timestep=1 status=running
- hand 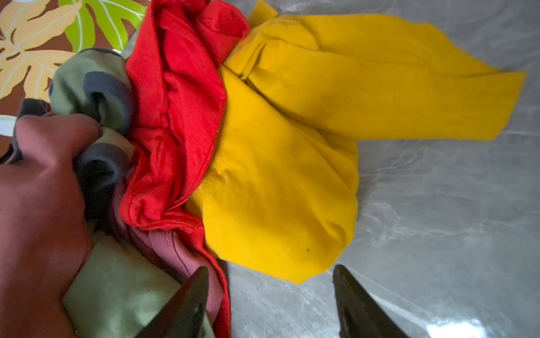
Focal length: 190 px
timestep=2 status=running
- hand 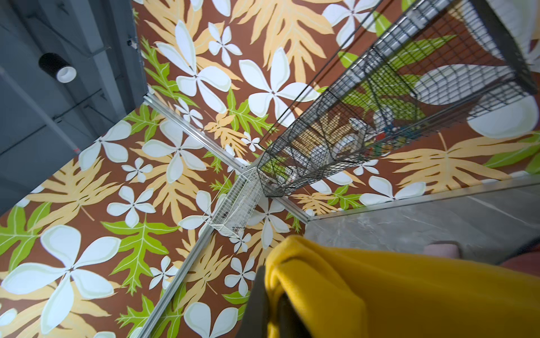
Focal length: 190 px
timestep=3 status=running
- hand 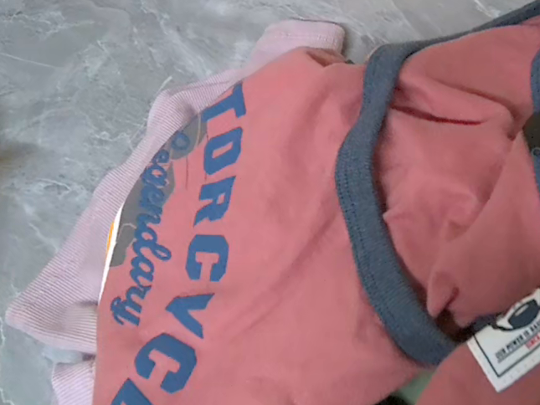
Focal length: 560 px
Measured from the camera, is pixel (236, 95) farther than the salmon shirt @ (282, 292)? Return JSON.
{"value": true}
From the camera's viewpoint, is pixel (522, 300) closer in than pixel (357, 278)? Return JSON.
{"value": true}
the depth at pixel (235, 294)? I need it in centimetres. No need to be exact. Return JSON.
{"value_cm": 25}
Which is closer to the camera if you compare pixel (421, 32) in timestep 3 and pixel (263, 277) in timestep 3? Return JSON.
{"value": "pixel (263, 277) in timestep 3"}
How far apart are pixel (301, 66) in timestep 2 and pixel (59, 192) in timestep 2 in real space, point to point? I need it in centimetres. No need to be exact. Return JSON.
{"value_cm": 85}
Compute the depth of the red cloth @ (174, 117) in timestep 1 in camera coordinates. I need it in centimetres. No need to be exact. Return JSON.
{"value_cm": 18}
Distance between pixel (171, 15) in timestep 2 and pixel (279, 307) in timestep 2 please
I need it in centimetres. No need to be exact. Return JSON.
{"value_cm": 64}
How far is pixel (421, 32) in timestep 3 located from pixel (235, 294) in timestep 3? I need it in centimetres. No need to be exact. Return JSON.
{"value_cm": 25}
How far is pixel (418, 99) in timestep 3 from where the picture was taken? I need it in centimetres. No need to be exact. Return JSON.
{"value_cm": 24}
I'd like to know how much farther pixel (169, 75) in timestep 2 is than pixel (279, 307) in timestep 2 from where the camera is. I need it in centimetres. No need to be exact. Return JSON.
{"value_cm": 61}
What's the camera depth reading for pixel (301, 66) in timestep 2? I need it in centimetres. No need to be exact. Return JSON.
{"value_cm": 44}
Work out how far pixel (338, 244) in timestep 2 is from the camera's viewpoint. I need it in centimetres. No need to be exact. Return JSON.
{"value_cm": 70}
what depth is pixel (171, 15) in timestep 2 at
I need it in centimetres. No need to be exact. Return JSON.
{"value_cm": 48}
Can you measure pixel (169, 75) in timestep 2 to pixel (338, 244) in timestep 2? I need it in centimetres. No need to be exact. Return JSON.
{"value_cm": 83}
